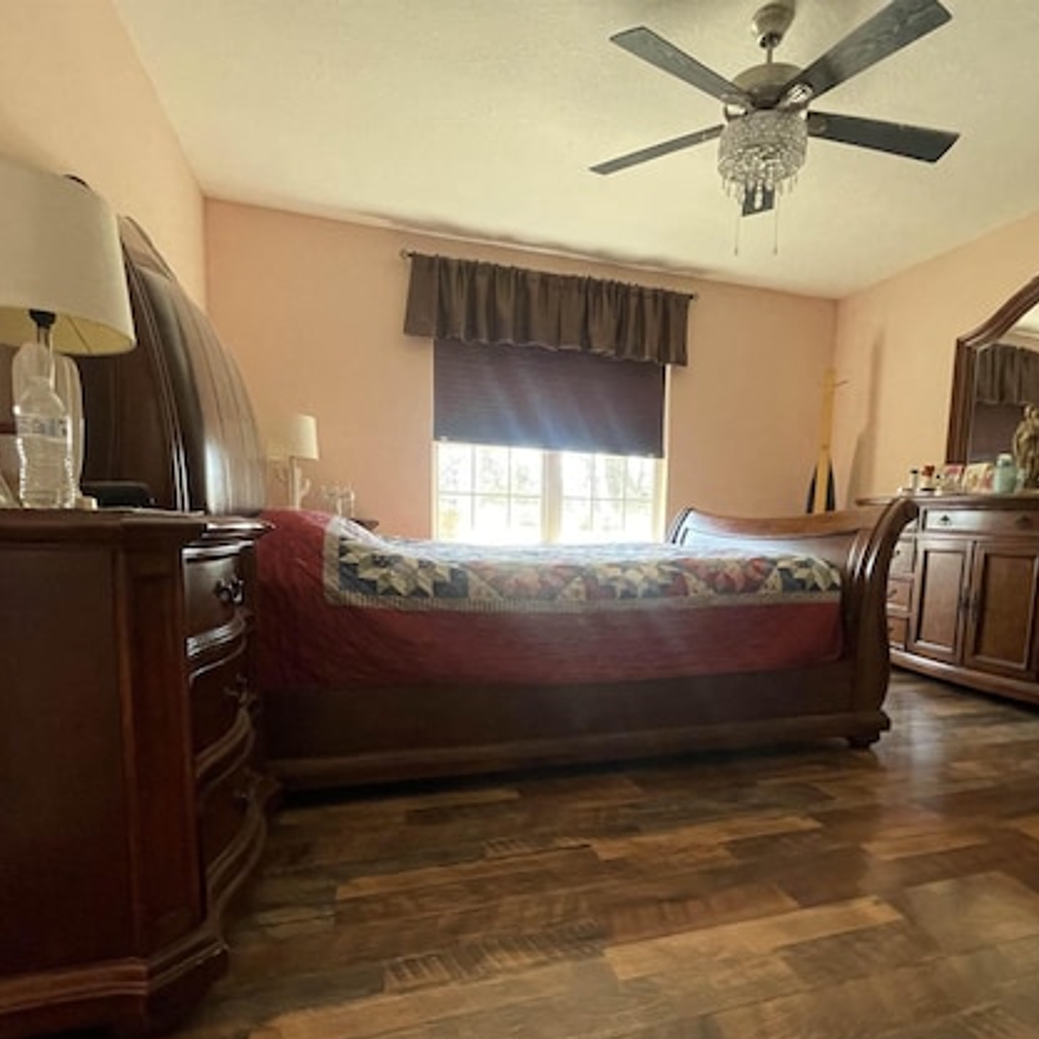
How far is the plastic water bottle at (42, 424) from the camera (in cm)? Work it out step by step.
Edge pixels: (37, 340), (48, 508)
Actual size ≈ 25.0 cm
Size in pixels = sqrt((48 - 37)^2 + (508 - 340)^2) = 168 px
Focal length ≈ 640 px
Depth = focal length * actual size / size in pixels = 640 * 25.0 / 168 = 95.2 cm
